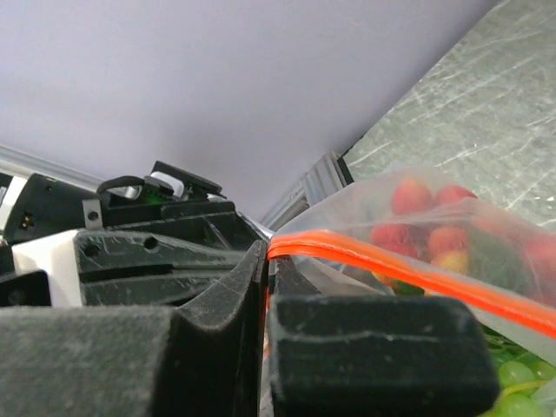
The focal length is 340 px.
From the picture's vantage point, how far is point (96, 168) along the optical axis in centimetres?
66.1

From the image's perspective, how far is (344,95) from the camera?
635mm

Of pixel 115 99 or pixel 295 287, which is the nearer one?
pixel 295 287

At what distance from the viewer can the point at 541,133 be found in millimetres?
413

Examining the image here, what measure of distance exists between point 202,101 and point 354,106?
0.283 meters

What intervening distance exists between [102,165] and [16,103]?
6.43 inches

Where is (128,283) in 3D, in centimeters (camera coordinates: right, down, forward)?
(-8.9, 4.4, 19.3)

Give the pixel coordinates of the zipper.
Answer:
(417,269)

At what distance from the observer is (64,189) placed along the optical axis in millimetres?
264

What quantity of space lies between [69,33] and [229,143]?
30.3 centimetres

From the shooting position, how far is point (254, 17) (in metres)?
0.511

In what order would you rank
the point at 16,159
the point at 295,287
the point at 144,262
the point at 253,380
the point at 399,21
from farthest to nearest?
the point at 16,159, the point at 399,21, the point at 144,262, the point at 295,287, the point at 253,380

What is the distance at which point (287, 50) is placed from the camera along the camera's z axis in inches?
21.92

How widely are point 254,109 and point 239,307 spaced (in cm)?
58.6

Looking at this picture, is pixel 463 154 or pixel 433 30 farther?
pixel 433 30

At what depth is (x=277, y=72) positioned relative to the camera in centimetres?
58.0

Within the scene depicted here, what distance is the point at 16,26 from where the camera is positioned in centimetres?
46.9

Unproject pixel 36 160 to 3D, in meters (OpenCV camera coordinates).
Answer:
(-0.458, -0.085, 0.624)
